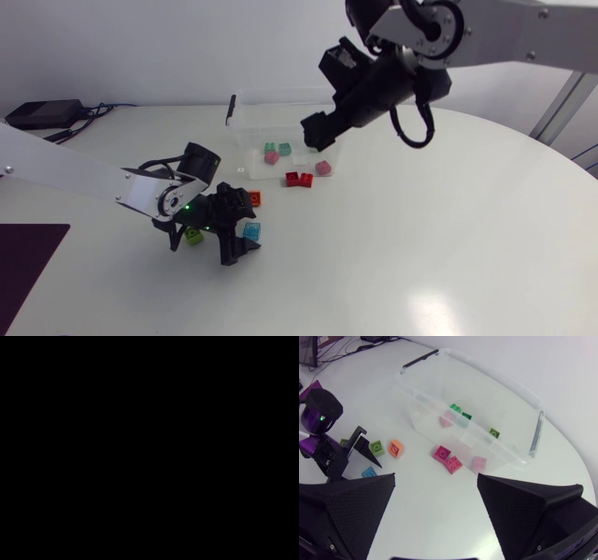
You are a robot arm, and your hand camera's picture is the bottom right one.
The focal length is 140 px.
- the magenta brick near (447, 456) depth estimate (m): 0.343
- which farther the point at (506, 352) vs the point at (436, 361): point at (506, 352)
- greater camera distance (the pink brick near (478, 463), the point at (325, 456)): pink brick near (478, 463)
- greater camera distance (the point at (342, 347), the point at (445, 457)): point at (342, 347)
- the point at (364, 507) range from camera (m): 0.061
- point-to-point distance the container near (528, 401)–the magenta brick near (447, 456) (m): 0.235
